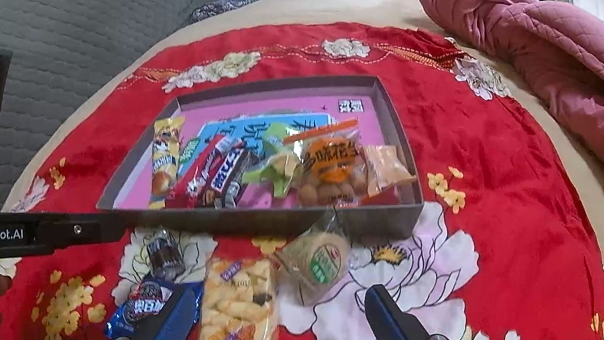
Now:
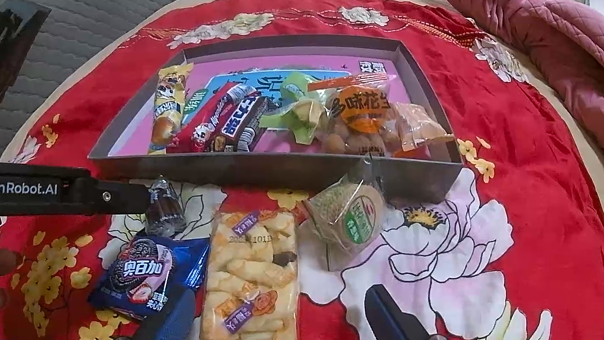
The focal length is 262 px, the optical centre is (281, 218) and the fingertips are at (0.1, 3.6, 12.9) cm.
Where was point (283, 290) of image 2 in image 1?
[260, 324]
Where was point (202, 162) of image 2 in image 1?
[195, 216]
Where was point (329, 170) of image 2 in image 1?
[302, 218]
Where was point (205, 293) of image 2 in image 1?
[200, 327]
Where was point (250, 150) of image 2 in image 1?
[235, 203]
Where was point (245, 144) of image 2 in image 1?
[231, 197]
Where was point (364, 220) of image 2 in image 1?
[329, 263]
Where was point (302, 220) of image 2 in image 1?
[278, 265]
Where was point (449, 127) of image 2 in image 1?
[414, 167]
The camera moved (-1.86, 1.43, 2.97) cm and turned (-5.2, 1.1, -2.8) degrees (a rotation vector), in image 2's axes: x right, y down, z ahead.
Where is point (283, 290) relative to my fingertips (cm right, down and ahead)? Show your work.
Same point in image 1: (260, 324)
Lens distortion: small
Without the rotation = (260, 324) rotated by (5.2, -1.1, 2.8) degrees = (251, 296)
Parallax in x = 251 − 283 = -32 px
Pixels from centre = 251 − 281 = -30 px
Depth = (focal length × move right − pixels from centre × move ahead) / parallax = (262 × (-1.86) − (-30) × 2.97) / (-32) = (-487.32 − (-89.1)) / (-32) = -398.22 / (-32) = 12.4 cm
Right of the camera = (x − centre x) × depth / focal length = (283 − 281) × 12.4 / 262 = 0.1 cm
Down from the camera = (y − centre y) × depth / focal length = (290 − 218) × 12.4 / 262 = 3.4 cm
Offset = (right, down, depth) − fingertips = (0.1, 3.4, 12.4) − (0.1, 3.6, 12.9) = (0.0, -0.2, -0.5) cm
If I closed now, would that point be between the fingertips? yes
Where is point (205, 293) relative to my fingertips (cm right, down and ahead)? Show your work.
Same point in image 1: (200, 327)
Lens distortion: too large to triangulate
Estimated depth ≈ 12.2 cm
Right of the camera ≈ -3.8 cm
Down from the camera ≈ 3.7 cm
Offset = (right, down, depth) − fingertips = (-3.8, 3.7, 12.2) − (0.1, 3.6, 12.9) = (-3.9, 0.1, -0.7) cm
If I closed now, would that point be between the fingertips? maybe
